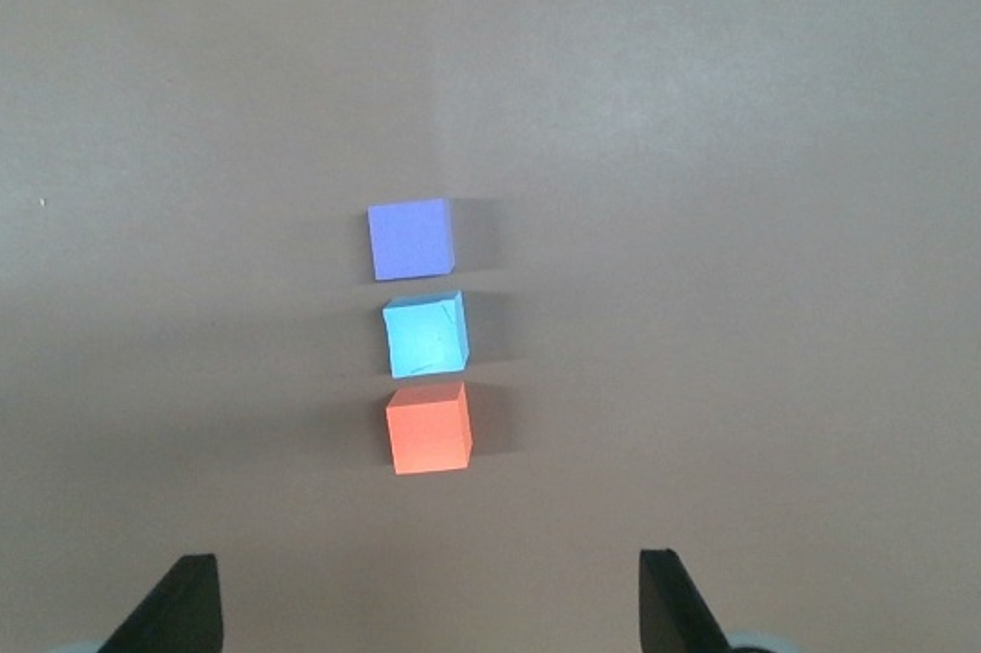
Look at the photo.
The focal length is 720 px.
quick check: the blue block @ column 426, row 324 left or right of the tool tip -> left
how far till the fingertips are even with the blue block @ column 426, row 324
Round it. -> Approximately 42 centimeters.
